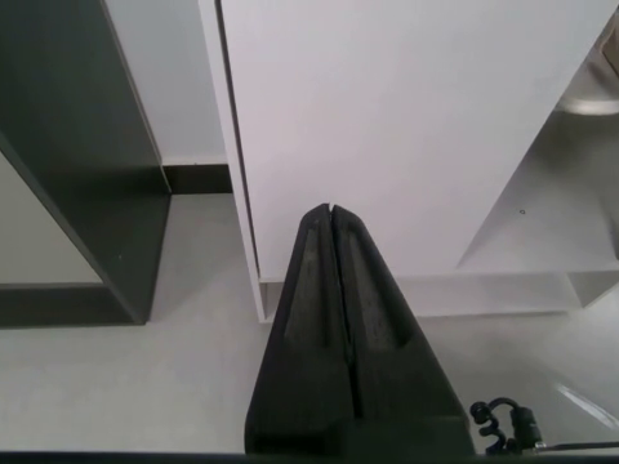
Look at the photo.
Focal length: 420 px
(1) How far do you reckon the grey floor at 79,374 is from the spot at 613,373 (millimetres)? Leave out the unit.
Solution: 726
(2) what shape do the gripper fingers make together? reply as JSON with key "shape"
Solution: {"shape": "tapered wedge, narrowing toward the tip"}
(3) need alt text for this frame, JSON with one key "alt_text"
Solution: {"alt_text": "Closed black robot gripper in front of a white panel and a grey floor, with dark grey furniture to the left"}
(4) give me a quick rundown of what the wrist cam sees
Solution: The view looks down past a closed black gripper at a pale grey floor. Behind it is a white panel that looks like part of a cabinet or shelf unit, with an open white shelf on the right and a dark grey piece of furniture on the left. A small black object with a cable shows at the bottom right.
